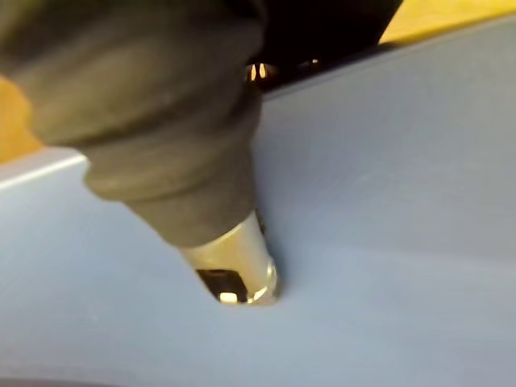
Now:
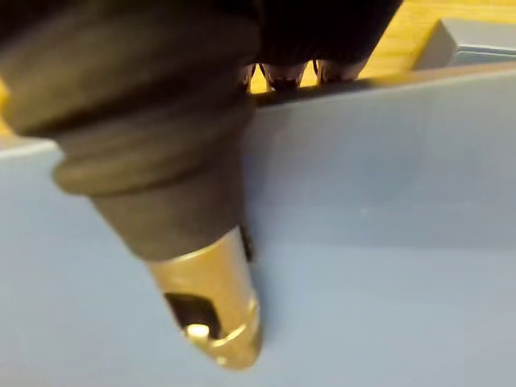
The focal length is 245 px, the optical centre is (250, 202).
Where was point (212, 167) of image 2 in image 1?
on the gripper
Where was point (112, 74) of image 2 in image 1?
on the gripper
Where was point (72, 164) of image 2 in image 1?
on the gripper
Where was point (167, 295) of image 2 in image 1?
on the gripper
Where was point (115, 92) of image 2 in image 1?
on the gripper
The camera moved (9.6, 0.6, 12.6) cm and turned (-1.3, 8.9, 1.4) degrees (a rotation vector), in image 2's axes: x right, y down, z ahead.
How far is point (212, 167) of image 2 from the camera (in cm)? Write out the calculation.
Same point in image 1: it moves with the camera, so can't triangulate
Depth by eye ≈ 5.7 cm
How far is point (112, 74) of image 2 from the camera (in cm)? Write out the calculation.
Same point in image 1: it moves with the camera, so can't triangulate
Depth by eye ≈ 4.3 cm
